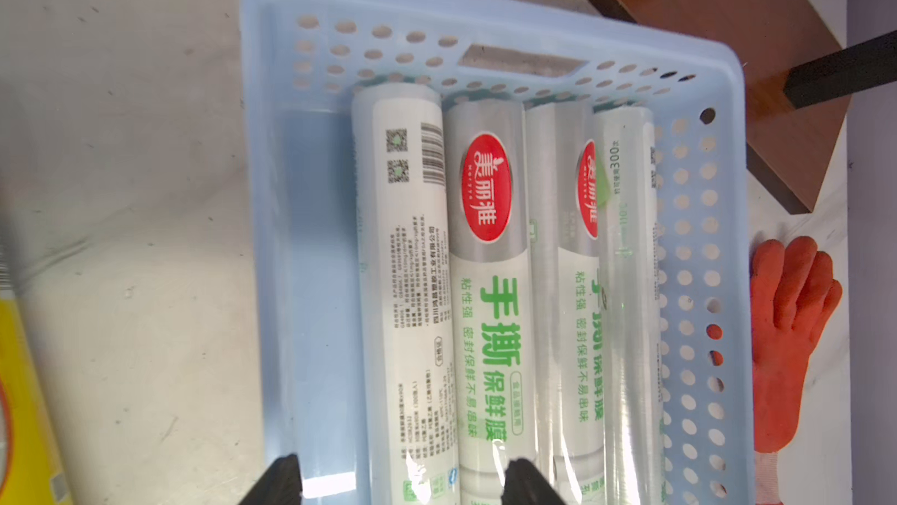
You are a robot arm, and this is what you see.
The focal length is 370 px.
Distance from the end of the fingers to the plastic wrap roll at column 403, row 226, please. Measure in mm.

approx. 111 mm

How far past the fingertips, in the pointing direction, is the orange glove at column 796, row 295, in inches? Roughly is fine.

approx. 9 in

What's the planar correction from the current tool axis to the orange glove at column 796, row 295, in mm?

351 mm to the right, then 83 mm down

